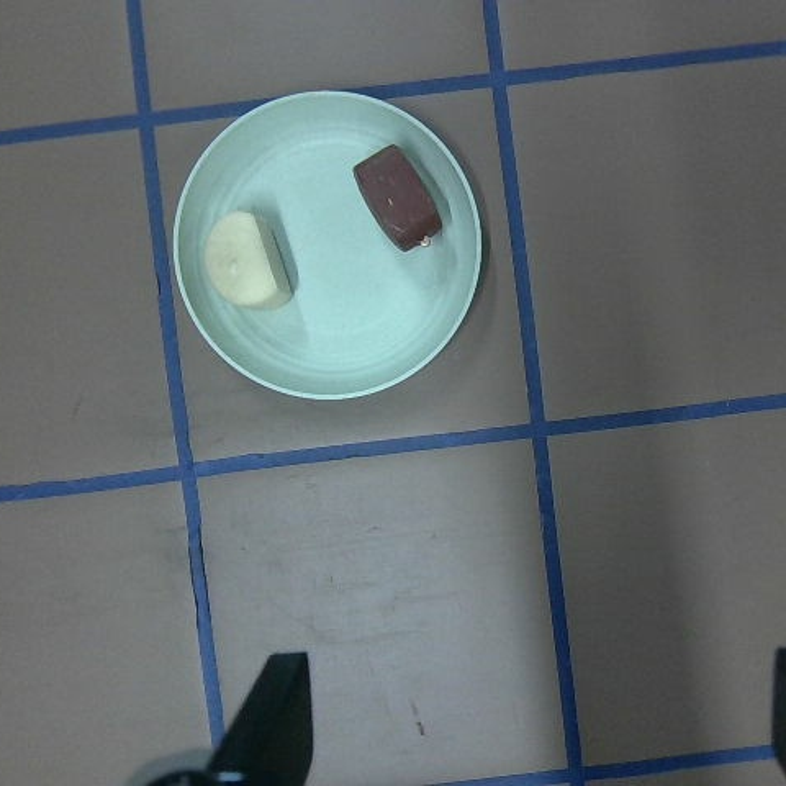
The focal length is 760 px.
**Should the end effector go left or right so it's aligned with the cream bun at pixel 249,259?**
left

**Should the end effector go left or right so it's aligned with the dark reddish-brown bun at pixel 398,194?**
left

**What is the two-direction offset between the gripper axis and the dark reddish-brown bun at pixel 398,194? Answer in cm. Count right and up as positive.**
[-6.2, 14.9]

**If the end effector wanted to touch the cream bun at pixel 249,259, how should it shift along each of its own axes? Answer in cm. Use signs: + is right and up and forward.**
[-15.7, 10.9, 33.1]

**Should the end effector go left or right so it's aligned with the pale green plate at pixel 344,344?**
left

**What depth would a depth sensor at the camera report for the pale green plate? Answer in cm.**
51.4

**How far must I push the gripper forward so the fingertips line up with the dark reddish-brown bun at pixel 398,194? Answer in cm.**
32.8

